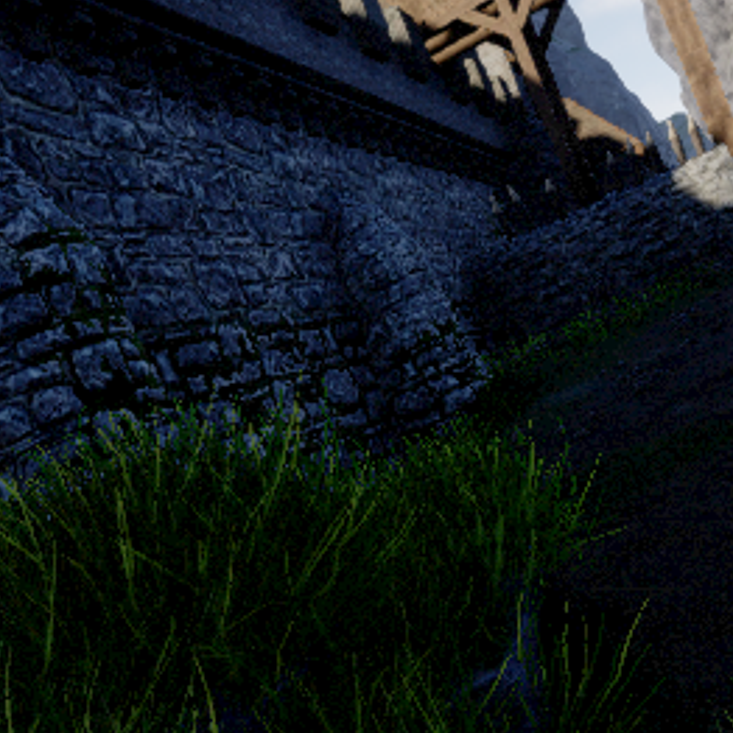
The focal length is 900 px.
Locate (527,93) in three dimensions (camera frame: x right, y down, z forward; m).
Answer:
(6.96, -11.59, 39.06)

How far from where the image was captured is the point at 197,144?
49.8ft

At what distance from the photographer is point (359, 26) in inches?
899

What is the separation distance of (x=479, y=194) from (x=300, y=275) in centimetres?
1486

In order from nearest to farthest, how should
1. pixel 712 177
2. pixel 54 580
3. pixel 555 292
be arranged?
pixel 54 580
pixel 712 177
pixel 555 292

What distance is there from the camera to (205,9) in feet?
53.0

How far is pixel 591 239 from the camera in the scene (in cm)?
2434

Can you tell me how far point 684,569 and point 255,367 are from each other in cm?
897

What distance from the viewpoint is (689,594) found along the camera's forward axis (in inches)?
230

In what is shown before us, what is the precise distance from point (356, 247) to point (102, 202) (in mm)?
6927

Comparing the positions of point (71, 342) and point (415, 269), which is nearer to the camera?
point (71, 342)

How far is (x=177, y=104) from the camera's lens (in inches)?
595

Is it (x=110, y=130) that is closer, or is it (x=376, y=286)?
(x=110, y=130)

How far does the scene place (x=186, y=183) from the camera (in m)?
14.4

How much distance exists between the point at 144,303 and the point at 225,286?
2134 mm

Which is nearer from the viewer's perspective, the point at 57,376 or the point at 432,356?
the point at 57,376

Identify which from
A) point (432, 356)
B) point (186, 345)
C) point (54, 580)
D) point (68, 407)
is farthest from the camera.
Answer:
point (432, 356)

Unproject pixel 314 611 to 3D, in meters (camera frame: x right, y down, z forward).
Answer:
(-0.18, 0.89, 3.19)

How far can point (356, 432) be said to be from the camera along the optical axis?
16292mm

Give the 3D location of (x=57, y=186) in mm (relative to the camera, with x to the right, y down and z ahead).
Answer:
(-3939, -2269, 11723)

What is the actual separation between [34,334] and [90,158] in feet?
14.7

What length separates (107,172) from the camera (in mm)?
12764

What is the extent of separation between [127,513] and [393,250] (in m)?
15.3
